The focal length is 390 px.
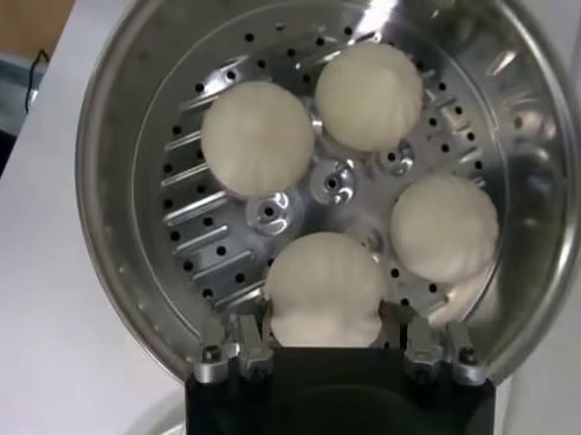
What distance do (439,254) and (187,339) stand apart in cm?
17.5

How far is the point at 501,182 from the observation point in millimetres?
291

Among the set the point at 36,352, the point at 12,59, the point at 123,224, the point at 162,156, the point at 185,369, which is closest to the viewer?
the point at 185,369

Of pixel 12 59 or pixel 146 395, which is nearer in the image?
pixel 146 395

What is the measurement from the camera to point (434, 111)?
0.977 ft

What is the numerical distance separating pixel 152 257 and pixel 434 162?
0.713 ft

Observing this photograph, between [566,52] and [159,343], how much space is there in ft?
1.94

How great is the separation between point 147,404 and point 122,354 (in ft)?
0.19

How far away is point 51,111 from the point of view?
1.400 ft

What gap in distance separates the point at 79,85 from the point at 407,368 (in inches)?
17.53

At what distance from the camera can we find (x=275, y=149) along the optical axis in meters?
0.25

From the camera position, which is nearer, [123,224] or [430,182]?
[123,224]

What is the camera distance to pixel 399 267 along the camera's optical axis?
0.29 metres

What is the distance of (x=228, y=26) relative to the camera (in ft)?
0.93

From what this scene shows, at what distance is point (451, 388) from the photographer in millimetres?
140

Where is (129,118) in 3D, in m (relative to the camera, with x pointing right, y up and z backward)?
(-0.099, 0.061, -0.244)

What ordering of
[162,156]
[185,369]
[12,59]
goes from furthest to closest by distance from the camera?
[12,59] > [162,156] > [185,369]

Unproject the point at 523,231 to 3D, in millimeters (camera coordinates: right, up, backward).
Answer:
(169, -10, -271)

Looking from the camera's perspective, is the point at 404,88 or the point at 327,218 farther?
the point at 327,218

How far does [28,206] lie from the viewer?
0.41 metres

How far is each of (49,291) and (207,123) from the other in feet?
0.91

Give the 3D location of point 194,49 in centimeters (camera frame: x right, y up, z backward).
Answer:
(-6.8, 12.0, -27.9)

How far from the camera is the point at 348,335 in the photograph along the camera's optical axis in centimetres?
22.8
